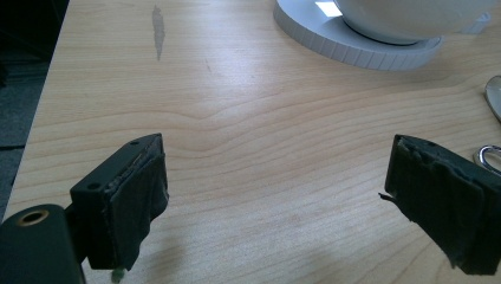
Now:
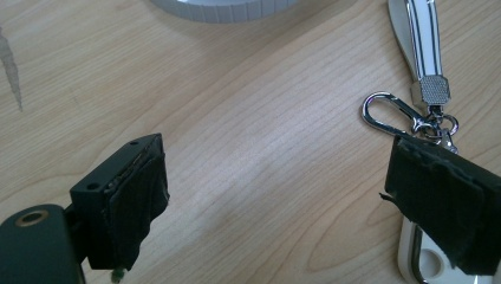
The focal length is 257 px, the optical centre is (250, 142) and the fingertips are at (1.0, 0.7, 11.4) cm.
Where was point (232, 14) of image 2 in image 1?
[345, 54]
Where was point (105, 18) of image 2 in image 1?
[248, 30]
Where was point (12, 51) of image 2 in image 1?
[164, 24]
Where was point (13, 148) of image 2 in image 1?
[141, 81]
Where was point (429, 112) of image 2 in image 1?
out of view
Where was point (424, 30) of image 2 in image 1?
out of view
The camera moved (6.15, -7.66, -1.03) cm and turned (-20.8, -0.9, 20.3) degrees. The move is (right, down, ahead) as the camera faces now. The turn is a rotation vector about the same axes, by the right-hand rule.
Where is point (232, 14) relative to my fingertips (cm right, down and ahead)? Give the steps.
In image 1: (345, 54)
Lens distortion: small
Without the rotation = (345, 54) rotated by (20.8, 0.9, -20.3) degrees = (309, -110)
Shift in y = -110 − 14 = -124 px
Pixels from centre = -110 − 142 = -252 px
Depth = (focal length × move down − pixels from centre × move ahead) ÷ shift = (257 × (-7.66) − (-252) × (-1.03)) ÷ (-124) = (-1968.62 − 259.56) ÷ (-124) = -2228.18 ÷ (-124) = 18.0 cm
Right of the camera = (x − centre x) × depth ÷ focal length = (232 − 250) × 18.0 ÷ 257 = -1.3 cm
Down from the camera = (y − centre y) × depth ÷ focal length = (14 − 142) × 18.0 ÷ 257 = -9.0 cm
From the fingertips = (right, down, depth) − fingertips = (-1.3, -9.0, 18.0) − (1.0, 0.7, 11.4) = (-2.3, -9.7, 6.6) cm
Between the fingers? no
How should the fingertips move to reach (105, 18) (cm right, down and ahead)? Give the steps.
In image 1: (248, 30)
Lens distortion: small
Without the rotation = (248, 30) rotated by (20.8, 0.9, -20.3) degrees = (183, -96)
Shift in y = -96 − 18 = -114 px
Pixels from centre = -96 − 142 = -238 px
Depth = (focal length × move down − pixels from centre × move ahead) ÷ shift = (257 × (-7.66) − (-238) × (-1.03)) ÷ (-114) = (-1968.62 − 245.14) ÷ (-114) = -2213.76 ÷ (-114) = 19.4 cm
Right of the camera = (x − centre x) × depth ÷ focal length = (105 − 250) × 19.4 ÷ 257 = -10.9 cm
Down from the camera = (y − centre y) × depth ÷ focal length = (18 − 142) × 19.4 ÷ 257 = -9.4 cm
From the fingertips = (right, down, depth) − fingertips = (-10.9, -9.4, 19.4) − (1.0, 0.7, 11.4) = (-11.9, -10.1, 8.0) cm
Between the fingers? no
